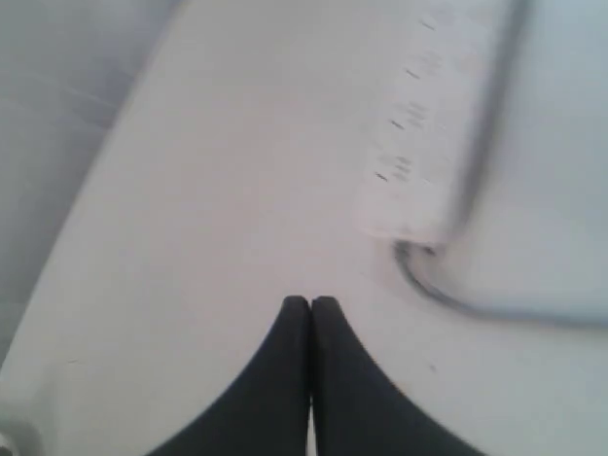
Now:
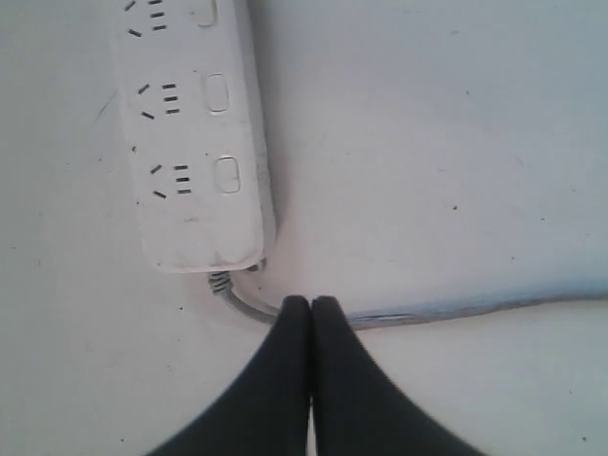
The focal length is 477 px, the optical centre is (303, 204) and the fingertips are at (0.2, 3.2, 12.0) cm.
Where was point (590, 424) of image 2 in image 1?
out of view
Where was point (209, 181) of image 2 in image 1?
[419, 171]
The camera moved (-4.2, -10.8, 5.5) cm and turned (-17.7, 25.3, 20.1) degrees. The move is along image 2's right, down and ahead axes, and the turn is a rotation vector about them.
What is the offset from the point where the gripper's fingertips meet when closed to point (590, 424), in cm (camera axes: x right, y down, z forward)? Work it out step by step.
In image 1: out of view, so can't triangulate
Depth ≈ 23.0 cm
Right of the camera ≈ 13.6 cm
Down from the camera ≈ 10.5 cm
Offset = (right, down, depth) − fingertips = (13.6, 10.5, 23.0) − (0.2, 3.2, 12.0) = (13.4, 7.3, 11.0) cm
Between the fingers? no
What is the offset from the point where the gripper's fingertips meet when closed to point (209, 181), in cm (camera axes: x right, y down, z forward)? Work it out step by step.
In image 1: (419, 171)
Lens distortion: small
With the camera's turn undone = (419, 171) rotated by (17.7, -25.3, -20.1) degrees = (160, 12)
Shift in y = 12 − 181 = -169 px
Pixels from centre = 12 − 204 = -192 px
Depth = (focal length × move down − pixels from centre × move ahead) ÷ shift = (477 × (-10.8) − (-192) × 5.5) ÷ (-169) = (-5151.6 − (-1056)) ÷ (-169) = -4095.6 ÷ (-169) = 24.2 cm
Right of the camera = (x − centre x) × depth ÷ focal length = (209 − 303) × 24.2 ÷ 477 = -4.8 cm
Down from the camera = (y − centre y) × depth ÷ focal length = (181 − 204) × 24.2 ÷ 477 = -1.2 cm
Offset = (right, down, depth) − fingertips = (-4.8, -1.2, 24.2) − (0.2, 3.2, 12.0) = (-5.0, -4.4, 12.2) cm
Between the fingers? no
